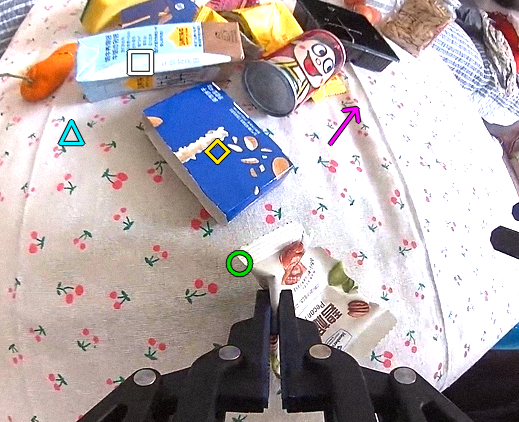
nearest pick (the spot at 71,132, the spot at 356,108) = The spot at 71,132
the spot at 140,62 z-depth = 15.1cm
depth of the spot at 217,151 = 16.0cm
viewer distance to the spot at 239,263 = 16.0cm
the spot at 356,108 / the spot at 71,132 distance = 24.8cm
